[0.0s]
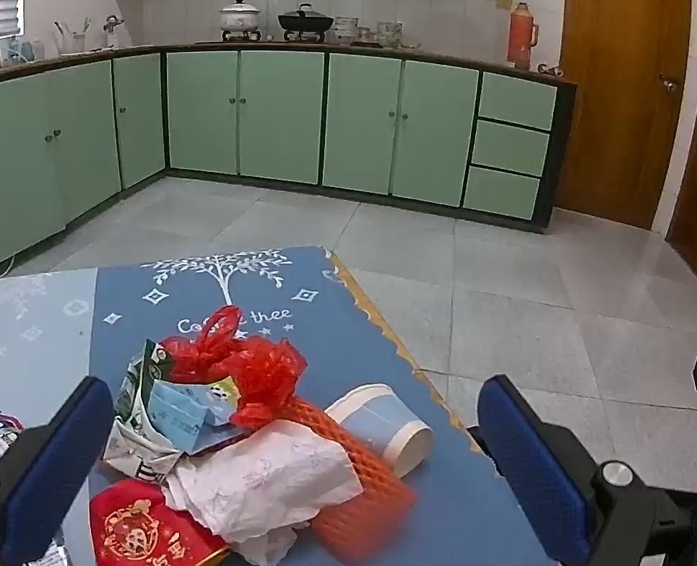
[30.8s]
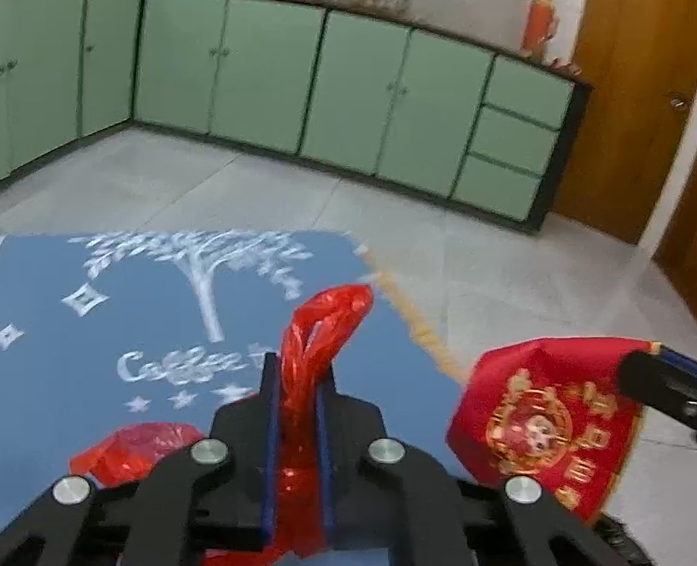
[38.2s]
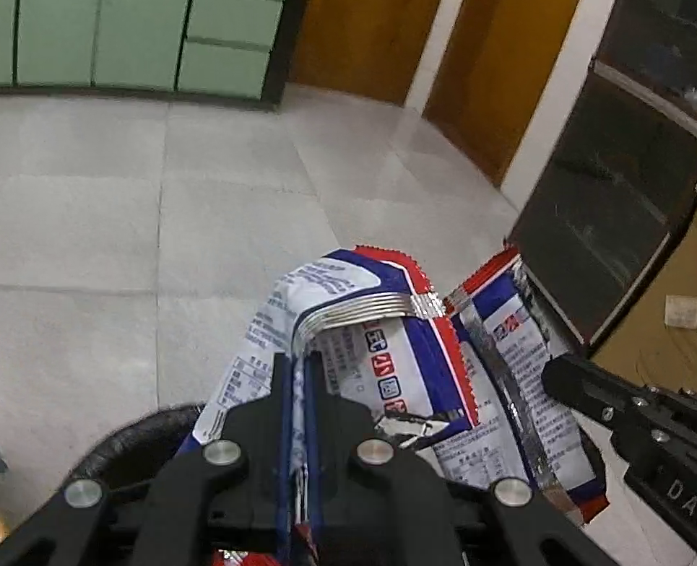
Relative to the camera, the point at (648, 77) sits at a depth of 3 ft.
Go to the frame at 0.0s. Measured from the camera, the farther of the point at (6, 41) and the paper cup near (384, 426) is the point at (6, 41).
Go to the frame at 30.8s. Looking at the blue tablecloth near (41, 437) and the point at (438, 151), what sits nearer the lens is the blue tablecloth near (41, 437).
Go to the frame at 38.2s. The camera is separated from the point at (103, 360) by 2 ft.
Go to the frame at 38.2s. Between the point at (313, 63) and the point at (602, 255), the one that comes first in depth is the point at (602, 255).
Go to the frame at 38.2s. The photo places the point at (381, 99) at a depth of 8 ft.
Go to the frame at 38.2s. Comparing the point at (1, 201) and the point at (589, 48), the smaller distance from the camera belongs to the point at (1, 201).
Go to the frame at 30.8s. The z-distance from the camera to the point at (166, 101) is 6 ft.
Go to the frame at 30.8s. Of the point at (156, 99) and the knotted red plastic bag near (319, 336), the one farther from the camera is the point at (156, 99).
